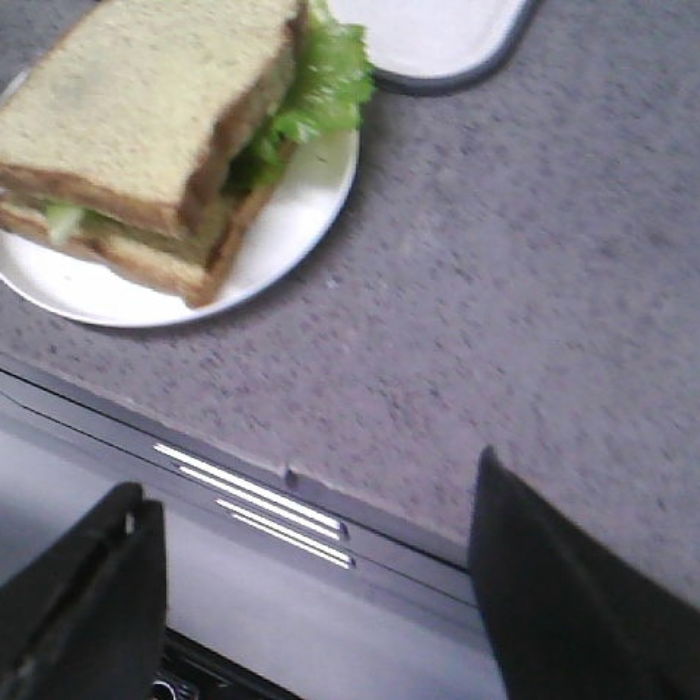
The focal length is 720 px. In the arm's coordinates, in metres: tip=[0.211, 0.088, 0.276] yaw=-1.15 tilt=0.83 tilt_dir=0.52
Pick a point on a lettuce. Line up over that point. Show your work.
Lettuce: at (328, 91)
Going straight down, the gripper lands at: (393, 675)
Gap right in the image ~ -0.002 m
Gap up in the image ~ 0.210 m
Image right, in the arm's axes = (cos(yaw), sin(yaw)) = (cos(-1.15), sin(-1.15)) = (0.408, -0.913)
Image up, in the arm's axes = (-sin(yaw), cos(yaw)) = (0.913, 0.408)
Move = gap right * image right + gap up * image up = -0.002 * (0.408, -0.913) + 0.210 * (0.913, 0.408) = (0.191, 0.088) m
New position = tip + move = (0.211, 0.088) + (0.191, 0.088) = (0.402, 0.176) m
Length of the move = sqrt(0.191**2 + 0.088**2) = 0.210 m
Lined up to begin with (within 0.02 m)? 0.210 >= 0.02, so no
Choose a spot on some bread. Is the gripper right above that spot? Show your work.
Bread: at (127, 123)
Going straight down, the gripper lands at: (393, 675)
Gap right in the image ~ -0.080 m
Gap up in the image ~ 0.178 m
Image right, in the arm's axes = (cos(yaw), sin(yaw)) = (cos(-1.15), sin(-1.15)) = (0.408, -0.913)
Image up, in the arm's axes = (-sin(yaw), cos(yaw)) = (0.913, 0.408)
Move = gap right * image right + gap up * image up = -0.080 * (0.408, -0.913) + 0.178 * (0.913, 0.408) = (0.130, 0.146) m
New position = tip + move = (0.211, 0.088) + (0.130, 0.146) = (0.341, 0.234) m
Length of the move = sqrt(0.130**2 + 0.146**2) = 0.195 m
Lined up (within 0.02 m)? 0.195 >= 0.02, so no
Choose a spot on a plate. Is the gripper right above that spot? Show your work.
Plate: at (73, 288)
Going straight down, the gripper lands at: (393, 675)
Gap right in the image ~ -0.124 m
Gap up in the image ~ 0.143 m
Image right, in the arm's axes = (cos(yaw), sin(yaw)) = (cos(-1.15), sin(-1.15)) = (0.408, -0.913)
Image up, in the arm's axes = (-sin(yaw), cos(yaw)) = (0.913, 0.408)
Move = gap right * image right + gap up * image up = -0.124 * (0.408, -0.913) + 0.143 * (0.913, 0.408) = (0.080, 0.172) m
New position = tip + move = (0.211, 0.088) + (0.080, 0.172) = (0.291, 0.260) m
Length of the move = sqrt(0.080**2 + 0.172**2) = 0.190 m
Lined up (within 0.02 m)? 0.190 >= 0.02, so no
